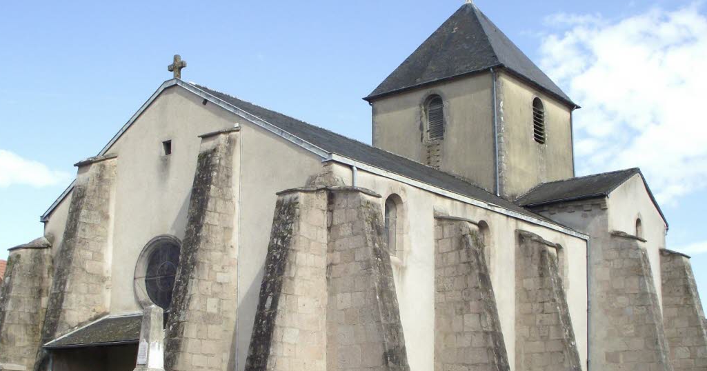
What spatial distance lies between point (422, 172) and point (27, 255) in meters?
9.87

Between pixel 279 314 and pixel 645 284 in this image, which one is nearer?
pixel 279 314

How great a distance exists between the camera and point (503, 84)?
2660 cm

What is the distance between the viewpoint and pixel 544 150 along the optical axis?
2815 cm

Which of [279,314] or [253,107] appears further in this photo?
[253,107]

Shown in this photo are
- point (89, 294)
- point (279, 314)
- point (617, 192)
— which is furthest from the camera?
point (617, 192)

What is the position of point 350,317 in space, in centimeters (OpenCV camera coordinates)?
(-5, 239, 1624)

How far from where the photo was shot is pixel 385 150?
2774 centimetres

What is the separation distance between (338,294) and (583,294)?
9841 mm

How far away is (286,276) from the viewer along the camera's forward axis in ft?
52.7

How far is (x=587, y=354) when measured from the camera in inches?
931

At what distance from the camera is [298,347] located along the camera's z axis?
1599 cm

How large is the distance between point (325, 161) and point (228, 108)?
2.99 meters

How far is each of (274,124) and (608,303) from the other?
35.3 feet

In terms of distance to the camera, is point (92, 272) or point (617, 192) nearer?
point (92, 272)

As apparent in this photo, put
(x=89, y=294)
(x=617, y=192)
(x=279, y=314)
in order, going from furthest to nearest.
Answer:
(x=617, y=192) → (x=89, y=294) → (x=279, y=314)

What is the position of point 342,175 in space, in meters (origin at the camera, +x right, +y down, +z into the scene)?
(-0.21, -0.19, 17.49)

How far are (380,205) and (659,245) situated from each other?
1315 cm

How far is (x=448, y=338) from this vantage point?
61.3 feet

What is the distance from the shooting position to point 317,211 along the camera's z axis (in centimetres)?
1688

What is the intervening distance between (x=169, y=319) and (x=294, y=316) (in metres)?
2.56

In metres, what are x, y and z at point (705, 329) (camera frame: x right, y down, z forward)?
(9.68, 3.98, 24.91)

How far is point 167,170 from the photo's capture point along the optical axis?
793 inches
